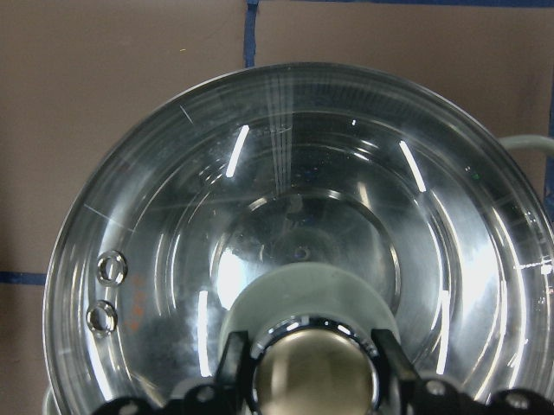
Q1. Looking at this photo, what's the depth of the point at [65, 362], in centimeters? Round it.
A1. roughly 18 cm

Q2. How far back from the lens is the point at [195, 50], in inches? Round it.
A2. roughly 12 in

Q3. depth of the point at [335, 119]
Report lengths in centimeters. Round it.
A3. roughly 20 cm

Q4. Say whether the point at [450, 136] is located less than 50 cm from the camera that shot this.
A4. yes

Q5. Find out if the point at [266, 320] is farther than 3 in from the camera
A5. yes

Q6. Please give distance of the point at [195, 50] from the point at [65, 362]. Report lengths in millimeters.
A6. roughly 238 mm

